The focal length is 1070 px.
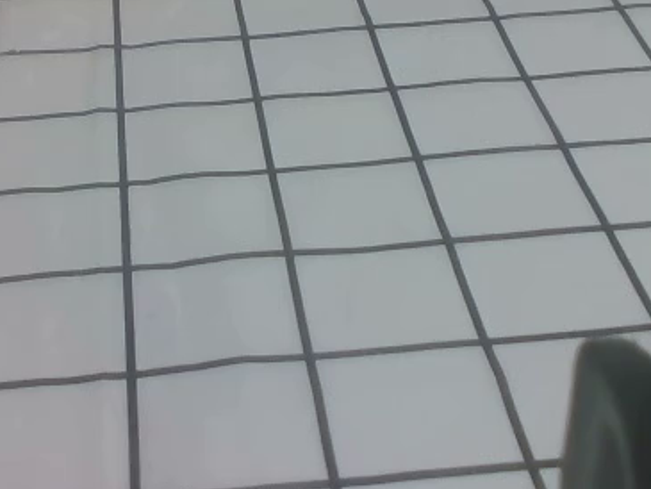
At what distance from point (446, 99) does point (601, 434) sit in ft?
0.91

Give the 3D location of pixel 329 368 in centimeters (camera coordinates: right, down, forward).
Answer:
(0.1, 3.3, 28.9)

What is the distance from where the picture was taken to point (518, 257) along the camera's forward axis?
0.32 m

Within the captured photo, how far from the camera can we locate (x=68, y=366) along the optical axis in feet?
0.94

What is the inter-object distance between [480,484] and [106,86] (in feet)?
0.64

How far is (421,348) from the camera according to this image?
0.967 feet

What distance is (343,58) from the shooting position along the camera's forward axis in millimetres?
391

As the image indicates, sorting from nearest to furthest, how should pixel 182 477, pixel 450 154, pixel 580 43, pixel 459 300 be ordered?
1. pixel 182 477
2. pixel 459 300
3. pixel 450 154
4. pixel 580 43

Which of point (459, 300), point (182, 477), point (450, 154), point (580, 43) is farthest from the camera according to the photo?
point (580, 43)

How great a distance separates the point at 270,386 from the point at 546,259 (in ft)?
0.30

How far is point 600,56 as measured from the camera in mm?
396

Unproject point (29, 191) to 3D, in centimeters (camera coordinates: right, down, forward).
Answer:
(-9.4, -1.7, 33.5)

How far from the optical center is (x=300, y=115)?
1.203 ft

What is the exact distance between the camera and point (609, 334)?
302mm

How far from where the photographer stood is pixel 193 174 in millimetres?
343

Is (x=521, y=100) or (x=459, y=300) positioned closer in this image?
(x=459, y=300)

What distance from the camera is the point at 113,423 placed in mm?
273

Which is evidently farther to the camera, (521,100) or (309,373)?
(521,100)

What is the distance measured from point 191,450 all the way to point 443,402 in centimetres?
6.6

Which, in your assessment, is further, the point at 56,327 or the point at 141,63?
the point at 141,63

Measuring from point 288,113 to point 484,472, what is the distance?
15.0cm

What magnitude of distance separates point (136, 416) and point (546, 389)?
106mm

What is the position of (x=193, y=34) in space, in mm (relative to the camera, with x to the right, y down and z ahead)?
(-49, -79, 400)
